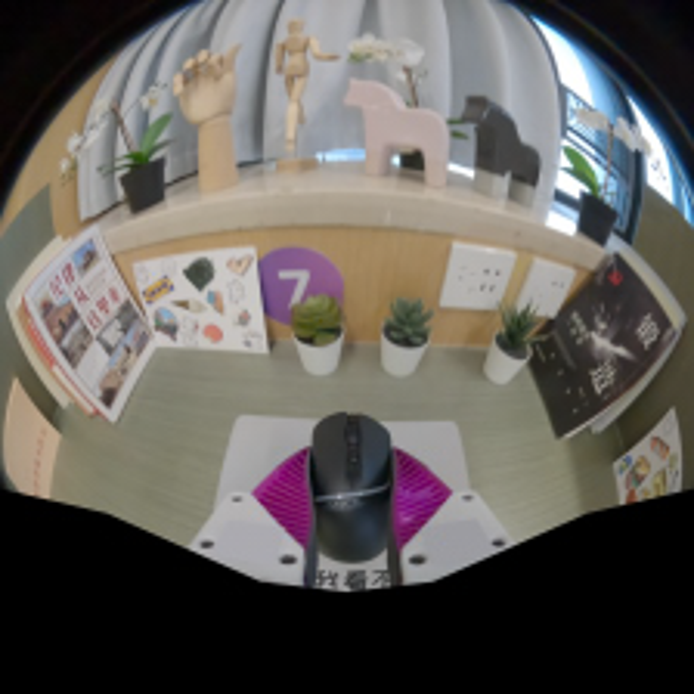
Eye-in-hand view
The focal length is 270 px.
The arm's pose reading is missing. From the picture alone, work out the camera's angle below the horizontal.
46 degrees.
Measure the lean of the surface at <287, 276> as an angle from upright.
2 degrees.
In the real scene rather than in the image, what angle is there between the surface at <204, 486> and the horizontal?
0 degrees.
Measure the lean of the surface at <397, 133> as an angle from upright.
2 degrees.
